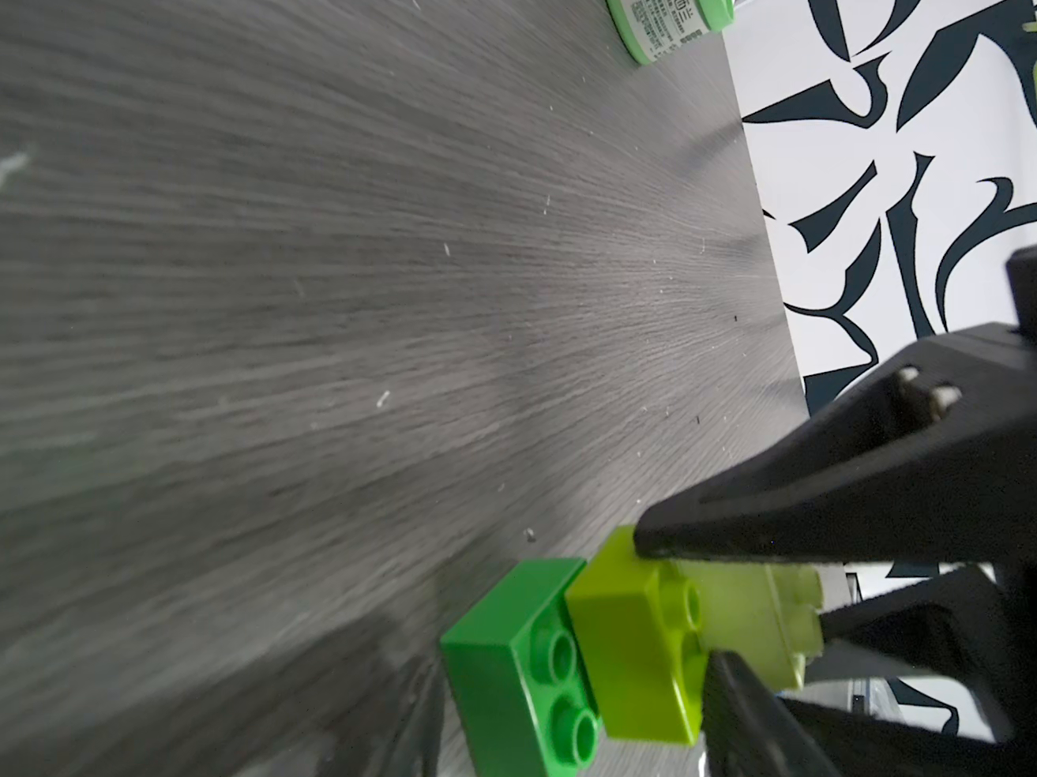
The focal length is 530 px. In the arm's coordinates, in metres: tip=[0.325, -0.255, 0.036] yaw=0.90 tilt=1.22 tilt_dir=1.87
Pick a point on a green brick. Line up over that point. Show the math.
Green brick: at (513, 692)
Where the gripper would land: (550, 683)
Gap right in the picture ≈ -0.005 m
Gap up in the picture ≈ -0.002 m
Picture right, in the arm's axes = (cos(yaw), sin(yaw)) = (cos(0.90), sin(0.90)) = (0.622, 0.783)
Picture up, in the arm's axes = (-sin(yaw), cos(yaw)) = (-0.783, 0.622)
Move = gap right * picture right + gap up * picture up = -0.005 * (0.622, 0.783) + (-0.002) * (-0.783, 0.622) = (-0.002, -0.005) m
New position = tip + move = (0.325, -0.255) + (-0.002, -0.005) = (0.323, -0.260) m
Length of the move = sqrt((-0.002)^2 + (-0.005)^2) = 0.005 m
Lined up before the move (within 0.02 m)? 0.005 < 0.02, so yes
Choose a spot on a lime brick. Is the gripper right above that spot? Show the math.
Lime brick: at (636, 660)
Where the gripper would land: (550, 683)
Gap right in the picture ≈ 0.010 m
Gap up in the picture ≈ 0.003 m
Picture right, in the arm's axes = (cos(yaw), sin(yaw)) = (cos(0.90), sin(0.90)) = (0.622, 0.783)
Picture up, in the arm's axes = (-sin(yaw), cos(yaw)) = (-0.783, 0.622)
Move = gap right * picture right + gap up * picture up = 0.010 * (0.622, 0.783) + 0.003 * (-0.783, 0.622) = (0.004, 0.010) m
New position = tip + move = (0.325, -0.255) + (0.004, 0.010) = (0.329, -0.245) m
Length of the move = sqrt(0.004^2 + 0.010^2) = 0.011 m
Lined up (within 0.02 m)? 0.011 < 0.02, so yes
